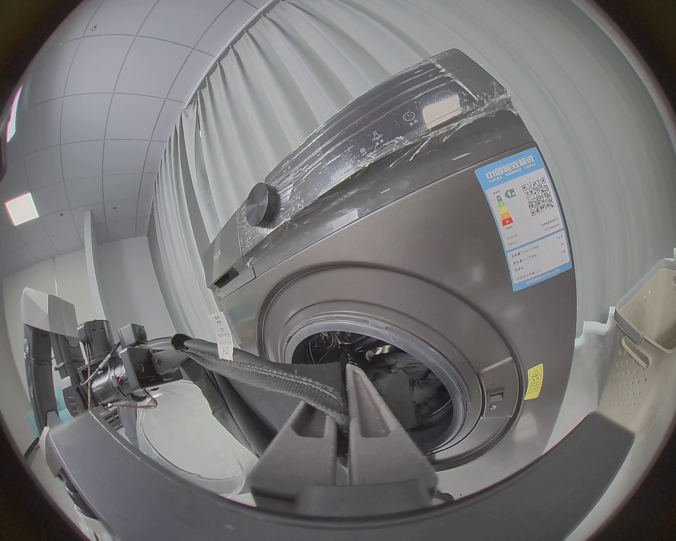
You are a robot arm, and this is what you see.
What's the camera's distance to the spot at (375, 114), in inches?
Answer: 5.8
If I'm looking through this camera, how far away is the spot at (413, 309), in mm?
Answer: 184
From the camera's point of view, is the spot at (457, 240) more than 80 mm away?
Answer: yes
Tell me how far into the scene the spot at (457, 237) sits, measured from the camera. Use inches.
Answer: 5.6
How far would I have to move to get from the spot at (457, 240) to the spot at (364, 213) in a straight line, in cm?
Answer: 9.1
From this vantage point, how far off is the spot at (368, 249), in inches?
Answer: 7.3
